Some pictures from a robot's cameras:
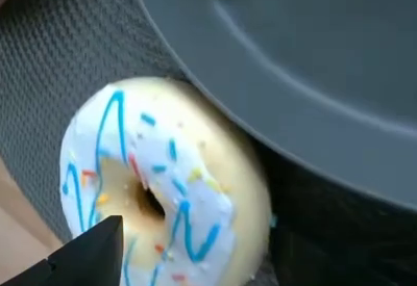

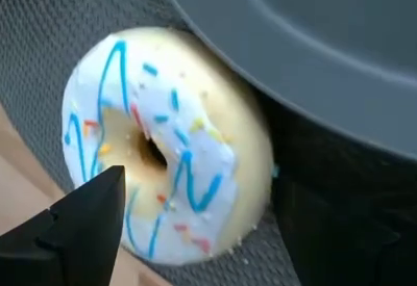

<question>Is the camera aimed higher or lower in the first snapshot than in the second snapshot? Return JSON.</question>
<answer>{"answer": "higher"}</answer>
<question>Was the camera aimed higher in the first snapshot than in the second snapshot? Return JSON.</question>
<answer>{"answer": "yes"}</answer>
